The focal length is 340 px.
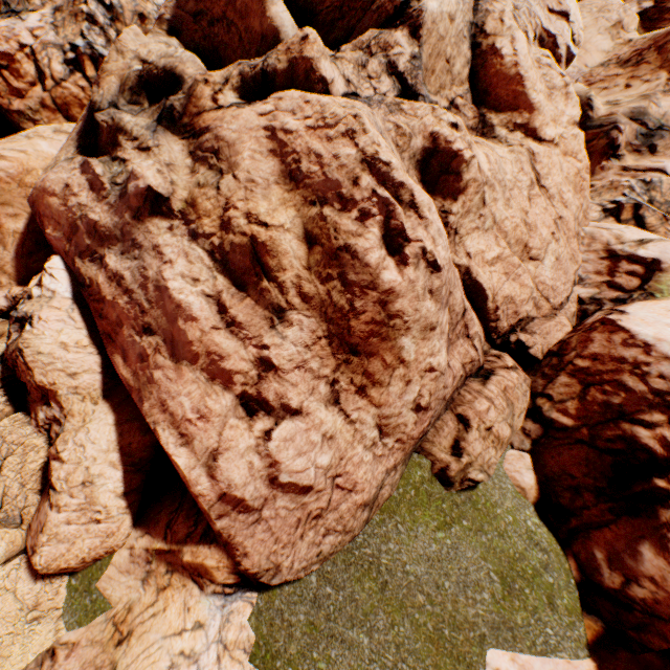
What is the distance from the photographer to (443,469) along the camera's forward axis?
600cm

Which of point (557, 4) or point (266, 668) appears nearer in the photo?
point (266, 668)

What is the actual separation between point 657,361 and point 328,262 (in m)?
6.07

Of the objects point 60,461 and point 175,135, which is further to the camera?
point 175,135

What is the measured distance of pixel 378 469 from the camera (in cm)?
564

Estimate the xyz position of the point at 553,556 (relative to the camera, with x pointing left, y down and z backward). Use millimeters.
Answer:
(-3746, 3800, -5750)

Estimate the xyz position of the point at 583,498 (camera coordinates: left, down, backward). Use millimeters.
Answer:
(-4369, 2879, -5887)

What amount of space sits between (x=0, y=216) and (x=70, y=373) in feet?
12.9

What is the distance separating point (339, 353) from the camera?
16.3ft

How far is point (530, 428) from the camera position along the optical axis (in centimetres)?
680

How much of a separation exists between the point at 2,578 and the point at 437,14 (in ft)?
41.3

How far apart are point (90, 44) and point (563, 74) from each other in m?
59.4

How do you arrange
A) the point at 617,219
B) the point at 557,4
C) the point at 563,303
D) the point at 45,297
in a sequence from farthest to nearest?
the point at 557,4 > the point at 617,219 > the point at 563,303 > the point at 45,297

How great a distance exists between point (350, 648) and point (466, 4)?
12.5 meters

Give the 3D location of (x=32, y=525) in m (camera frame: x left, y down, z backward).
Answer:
(5.09, 3.20, -5.64)

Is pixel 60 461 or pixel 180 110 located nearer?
pixel 60 461

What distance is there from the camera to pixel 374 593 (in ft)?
17.5

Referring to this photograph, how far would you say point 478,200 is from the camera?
6.72m

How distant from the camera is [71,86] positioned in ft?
145

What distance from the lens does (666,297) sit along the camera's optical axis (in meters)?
7.66

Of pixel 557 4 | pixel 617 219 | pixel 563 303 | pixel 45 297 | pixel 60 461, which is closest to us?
pixel 60 461

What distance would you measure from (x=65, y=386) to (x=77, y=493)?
1.82 m

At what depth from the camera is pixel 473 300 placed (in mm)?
7062
